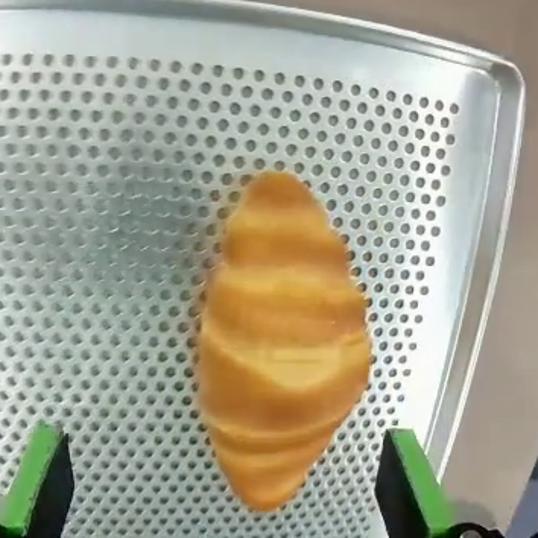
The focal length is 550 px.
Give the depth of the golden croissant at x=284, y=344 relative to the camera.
18.8 cm
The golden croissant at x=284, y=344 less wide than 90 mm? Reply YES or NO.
YES
